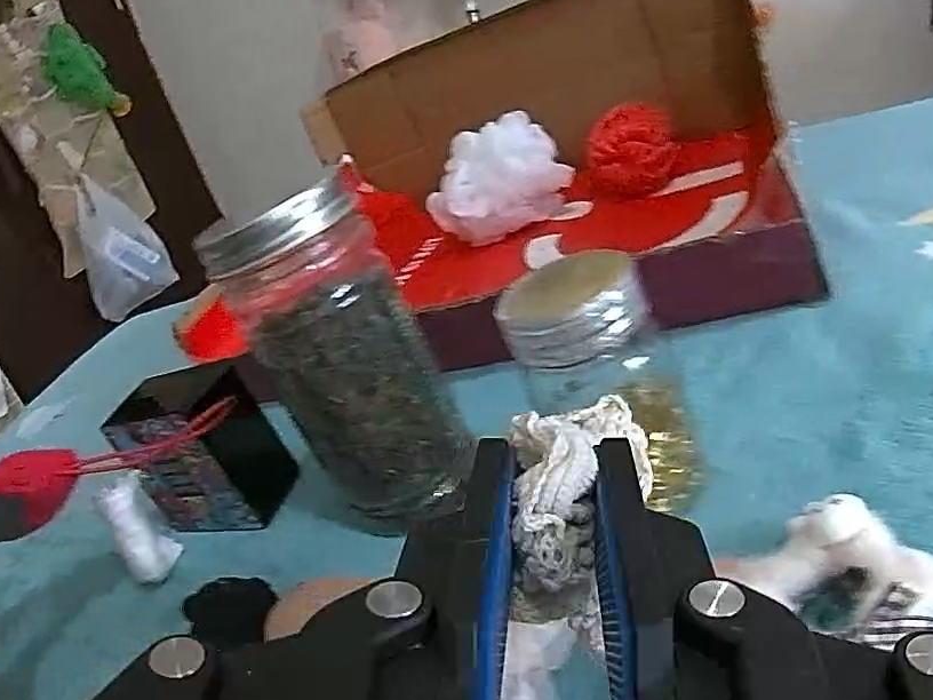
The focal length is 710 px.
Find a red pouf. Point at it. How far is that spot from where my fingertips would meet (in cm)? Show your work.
Where the fingertips would meet: pixel (553, 476), depth ~ 12.9 cm
Red pouf: pixel (632, 148), depth ~ 45.1 cm
Ahead = object depth - fingertip depth = 45.1 - 12.9 = 32.2 cm
Right of the fingertips ~ 5.5 cm
Down from the fingertips ~ -12.3 cm
Distance = sqrt(ahead**2 + right**2 + down**2) = sqrt(32.2**2 + 5.5**2 + (-12.3)**2) = 34.9 cm
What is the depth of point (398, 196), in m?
0.600
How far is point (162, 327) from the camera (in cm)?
66.3
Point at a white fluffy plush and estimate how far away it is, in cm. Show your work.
Location: (499, 183)
Edges: (426, 209), (556, 152)
Size in pixels = sqrt((556 - 426)**2 + (209 - 152)**2) = 142 px
Actual size ~ 9.6 cm
Depth = focal length * actual size / size in pixels = 710 * 9.6 / 142 = 48.0 cm
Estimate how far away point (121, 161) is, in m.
1.485
